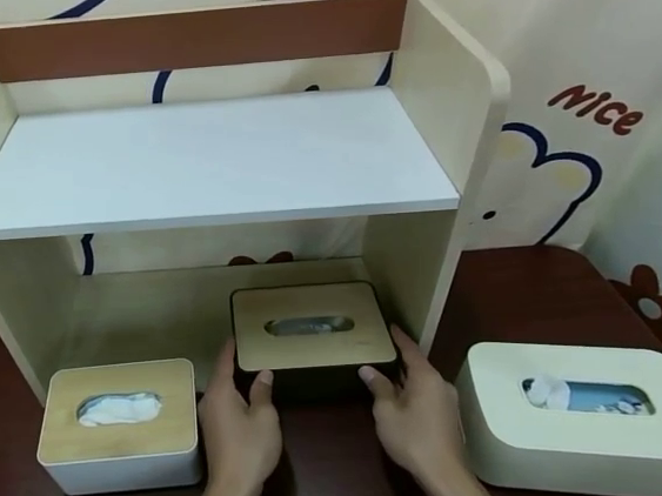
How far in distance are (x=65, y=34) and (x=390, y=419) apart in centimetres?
47.0

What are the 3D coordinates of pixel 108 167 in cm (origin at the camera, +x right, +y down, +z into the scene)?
(-19.6, -7.8, 46.8)

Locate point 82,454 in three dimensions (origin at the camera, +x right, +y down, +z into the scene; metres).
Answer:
(-0.209, 0.196, 0.465)

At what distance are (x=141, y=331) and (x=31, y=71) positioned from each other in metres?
0.35

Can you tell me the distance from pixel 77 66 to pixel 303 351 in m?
0.38

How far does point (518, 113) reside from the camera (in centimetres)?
65.6

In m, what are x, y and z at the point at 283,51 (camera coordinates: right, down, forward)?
(-0.042, -0.203, 0.510)

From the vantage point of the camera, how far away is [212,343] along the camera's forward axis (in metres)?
0.62

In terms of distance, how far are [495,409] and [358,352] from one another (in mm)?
123

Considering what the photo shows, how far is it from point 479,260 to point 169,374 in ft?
1.59

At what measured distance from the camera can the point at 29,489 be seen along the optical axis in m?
0.52

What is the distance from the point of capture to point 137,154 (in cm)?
49.2

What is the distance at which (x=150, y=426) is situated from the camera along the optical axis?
0.49 m

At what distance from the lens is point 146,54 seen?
483 mm

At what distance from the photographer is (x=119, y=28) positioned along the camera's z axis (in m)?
0.46

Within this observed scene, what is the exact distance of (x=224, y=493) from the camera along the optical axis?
0.45 meters

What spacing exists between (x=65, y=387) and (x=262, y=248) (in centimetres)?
31.9

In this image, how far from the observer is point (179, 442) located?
485 millimetres
